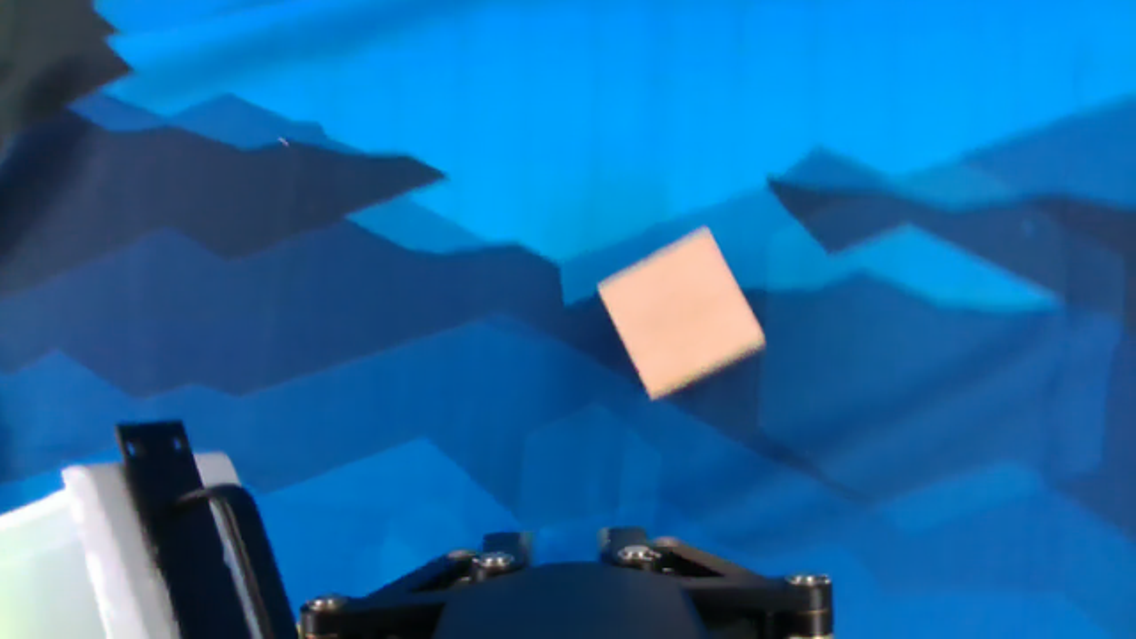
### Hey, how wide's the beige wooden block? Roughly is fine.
Maybe 6cm.

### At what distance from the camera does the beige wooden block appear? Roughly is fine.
The beige wooden block sits about 38cm away.

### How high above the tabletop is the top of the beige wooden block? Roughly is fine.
It reaches 6cm.

